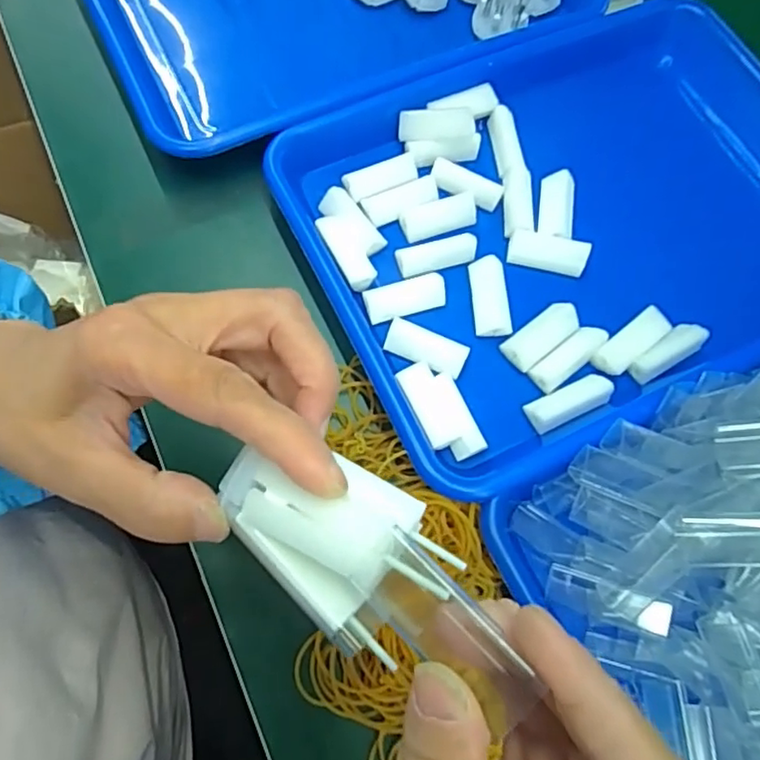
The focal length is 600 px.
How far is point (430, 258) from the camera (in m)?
0.347
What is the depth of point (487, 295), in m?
0.340
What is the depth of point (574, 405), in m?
0.321
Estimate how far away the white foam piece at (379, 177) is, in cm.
37.1
